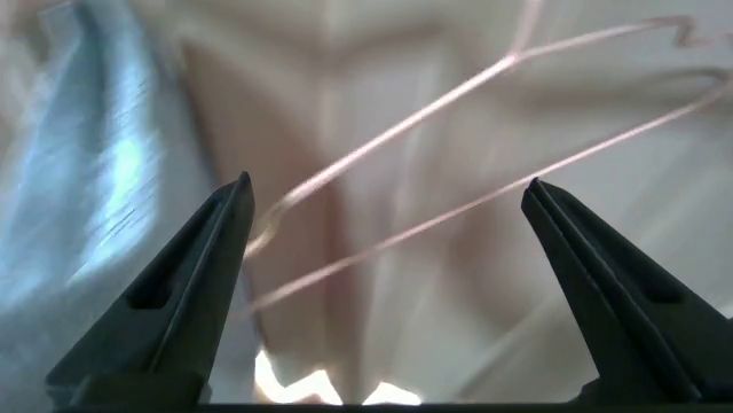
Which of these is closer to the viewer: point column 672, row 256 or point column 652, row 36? point column 652, row 36
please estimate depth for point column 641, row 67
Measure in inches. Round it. 12 in
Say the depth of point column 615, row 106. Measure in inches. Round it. 13 in
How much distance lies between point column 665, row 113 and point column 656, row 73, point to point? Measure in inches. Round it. 2 in
